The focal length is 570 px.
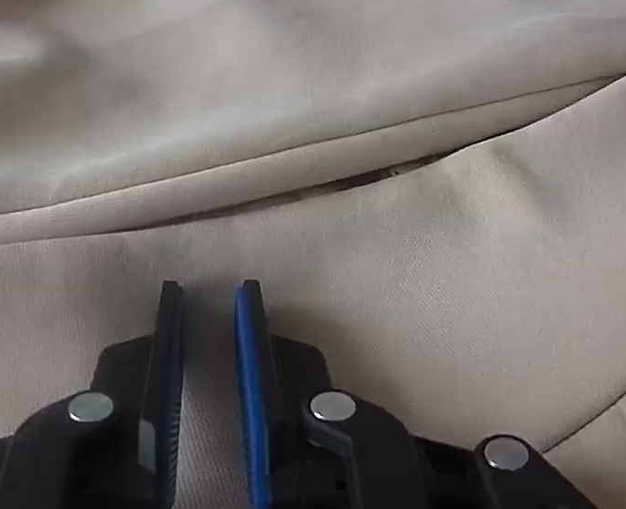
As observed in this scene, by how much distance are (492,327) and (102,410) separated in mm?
95

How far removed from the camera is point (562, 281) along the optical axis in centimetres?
14.6

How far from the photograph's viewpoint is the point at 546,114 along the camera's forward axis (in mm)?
187

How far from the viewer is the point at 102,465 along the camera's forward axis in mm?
72

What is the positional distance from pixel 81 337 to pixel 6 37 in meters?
0.116

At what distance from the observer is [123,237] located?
12.9cm

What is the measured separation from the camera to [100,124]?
15.2 cm

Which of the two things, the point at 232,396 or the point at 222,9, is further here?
the point at 222,9

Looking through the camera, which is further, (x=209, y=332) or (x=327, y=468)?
(x=209, y=332)

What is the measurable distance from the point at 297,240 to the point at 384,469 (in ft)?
0.253

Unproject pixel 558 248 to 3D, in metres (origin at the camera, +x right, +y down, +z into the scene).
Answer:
(0.071, 0.001, 0.152)

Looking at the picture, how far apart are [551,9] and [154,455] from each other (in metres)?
0.242

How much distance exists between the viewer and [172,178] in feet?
0.446

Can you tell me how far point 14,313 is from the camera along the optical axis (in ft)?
0.363

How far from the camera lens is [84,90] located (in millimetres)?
158

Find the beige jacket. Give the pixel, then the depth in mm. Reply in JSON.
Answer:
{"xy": [203, 55], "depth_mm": 182}

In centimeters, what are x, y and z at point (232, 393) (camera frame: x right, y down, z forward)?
(-1.6, 2.9, 11.5)

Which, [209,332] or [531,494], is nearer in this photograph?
[531,494]
